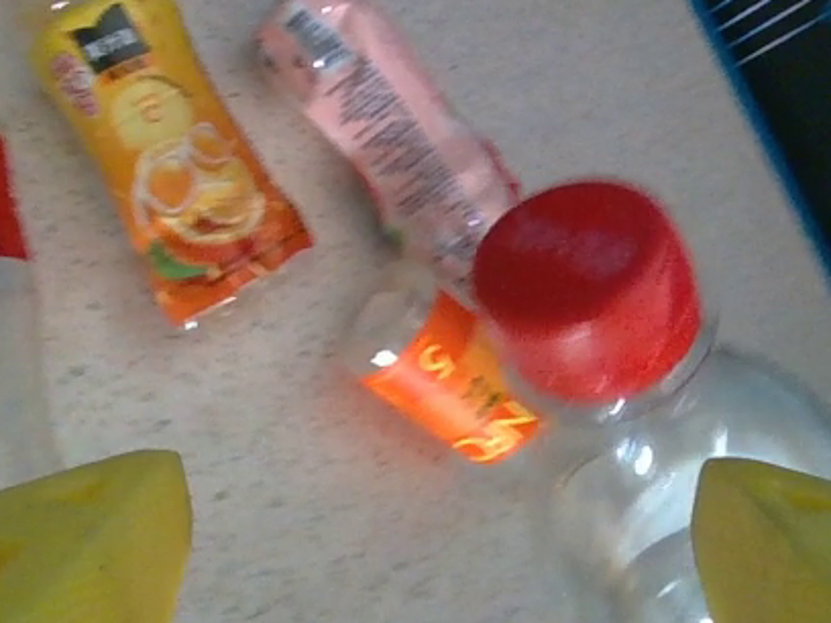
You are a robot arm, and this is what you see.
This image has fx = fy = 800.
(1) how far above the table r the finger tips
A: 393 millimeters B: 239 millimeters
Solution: B
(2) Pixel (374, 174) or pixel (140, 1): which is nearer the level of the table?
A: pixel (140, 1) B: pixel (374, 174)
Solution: B
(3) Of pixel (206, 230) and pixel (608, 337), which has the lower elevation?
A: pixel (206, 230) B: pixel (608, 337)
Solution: A
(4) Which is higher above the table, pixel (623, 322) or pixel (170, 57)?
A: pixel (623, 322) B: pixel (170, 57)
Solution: A
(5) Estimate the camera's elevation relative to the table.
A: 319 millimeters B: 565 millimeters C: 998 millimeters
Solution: A
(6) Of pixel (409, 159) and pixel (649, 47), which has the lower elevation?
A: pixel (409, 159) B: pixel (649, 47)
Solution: B
